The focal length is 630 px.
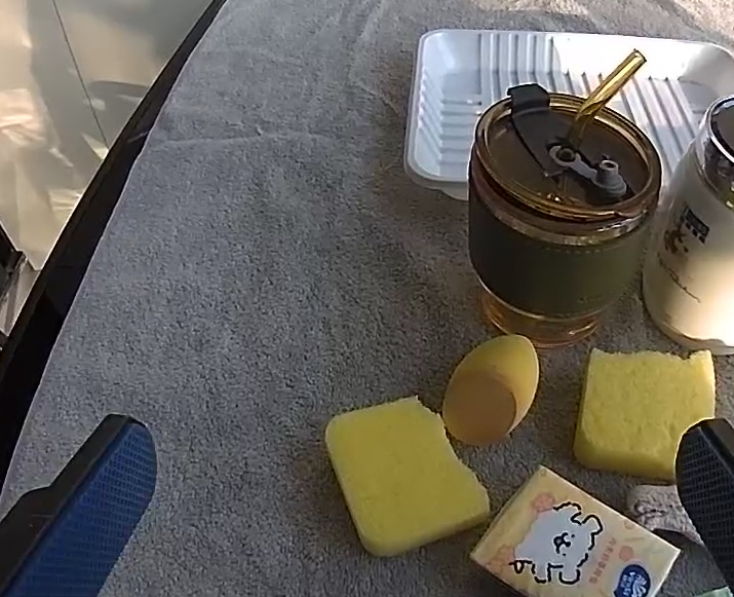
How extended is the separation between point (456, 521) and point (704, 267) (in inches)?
6.46

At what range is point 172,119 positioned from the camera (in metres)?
0.487

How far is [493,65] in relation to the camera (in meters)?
0.489

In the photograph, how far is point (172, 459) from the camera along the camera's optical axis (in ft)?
1.002

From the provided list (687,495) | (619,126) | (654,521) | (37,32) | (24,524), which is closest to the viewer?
(24,524)

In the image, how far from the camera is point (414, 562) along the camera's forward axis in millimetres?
265

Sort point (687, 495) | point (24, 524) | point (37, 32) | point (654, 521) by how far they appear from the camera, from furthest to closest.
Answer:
point (37, 32) > point (654, 521) > point (687, 495) > point (24, 524)

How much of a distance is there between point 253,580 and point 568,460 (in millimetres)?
156

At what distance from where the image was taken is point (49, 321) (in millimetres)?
376

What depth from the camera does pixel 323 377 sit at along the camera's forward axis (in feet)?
1.077

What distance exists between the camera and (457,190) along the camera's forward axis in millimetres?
370

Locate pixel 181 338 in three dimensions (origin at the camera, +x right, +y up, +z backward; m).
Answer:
(-0.107, -0.024, -0.354)

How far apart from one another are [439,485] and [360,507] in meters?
0.035

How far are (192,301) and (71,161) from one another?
2.928 feet

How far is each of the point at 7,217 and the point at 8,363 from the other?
1.080 m

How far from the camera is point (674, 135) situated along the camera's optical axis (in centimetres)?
42.2

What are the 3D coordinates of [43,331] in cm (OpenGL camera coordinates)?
(-20.9, -2.4, -37.2)

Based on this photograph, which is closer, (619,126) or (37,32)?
(619,126)

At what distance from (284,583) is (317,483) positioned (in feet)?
0.169

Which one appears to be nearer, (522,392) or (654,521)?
(654,521)

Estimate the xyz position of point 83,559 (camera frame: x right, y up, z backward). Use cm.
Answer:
(-4.4, -4.0, -8.5)

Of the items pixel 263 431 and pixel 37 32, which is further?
pixel 37 32

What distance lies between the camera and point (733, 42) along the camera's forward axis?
50.8 cm
